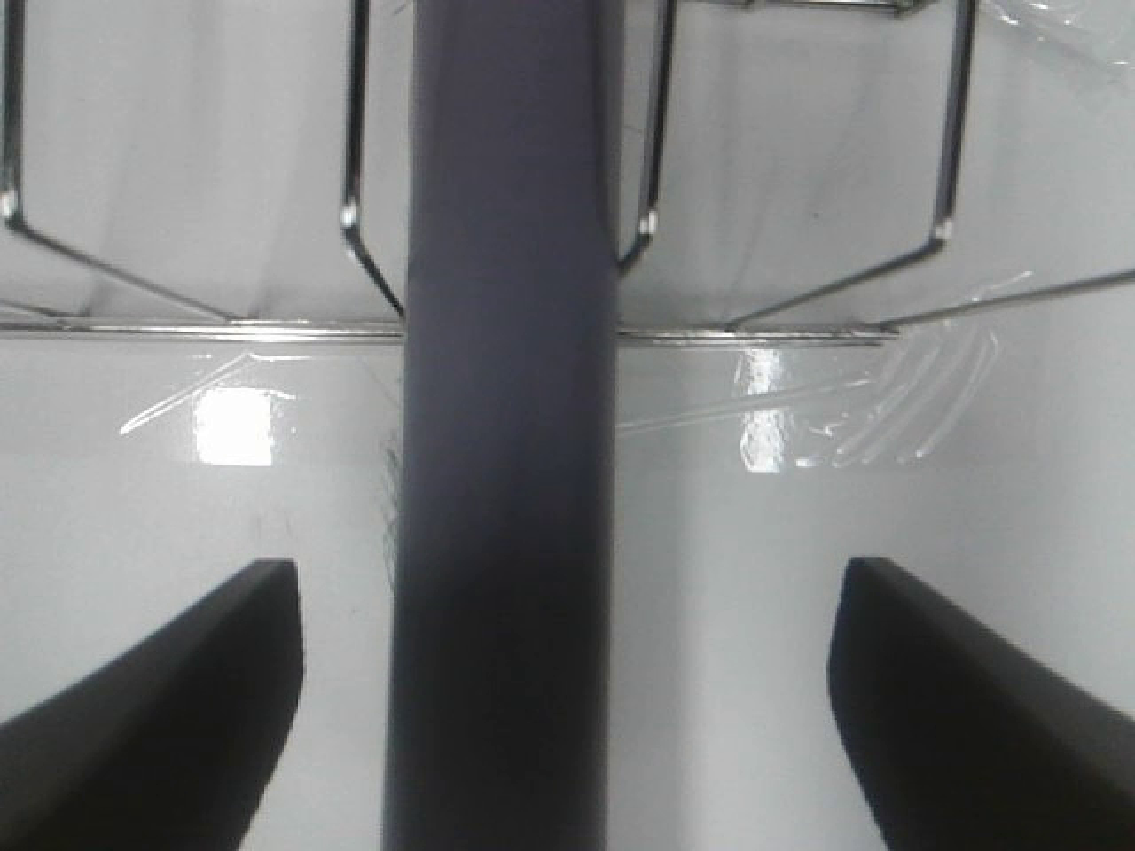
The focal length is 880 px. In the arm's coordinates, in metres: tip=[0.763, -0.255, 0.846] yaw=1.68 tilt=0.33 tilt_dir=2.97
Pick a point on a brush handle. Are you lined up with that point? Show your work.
Brush handle: pixel (509, 444)
Going straight down, the gripper lands at: (569, 625)
Gap right in the image ≈ -0.008 m
Gap up in the image ≈ 0.026 m
Image right, in the arm's axes = (cos(yaw), sin(yaw)) = (cos(1.68), sin(1.68)) = (-0.109, 0.994)
Image up, in the arm's axes = (-sin(yaw), cos(yaw)) = (-0.994, -0.109)
Move = gap right × image right + gap up × image up = -0.008 × (-0.109, 0.994) + 0.026 × (-0.994, -0.109) = (-0.025, -0.011) m
Target = tip + move = (0.763, -0.255) + (-0.025, -0.011) = (0.738, -0.266) m
Distance to move = √((-0.025)² + (-0.011)²) = 0.027 m
Lined up (within 0.02 m)? 0.027 ≥ 0.02, so no
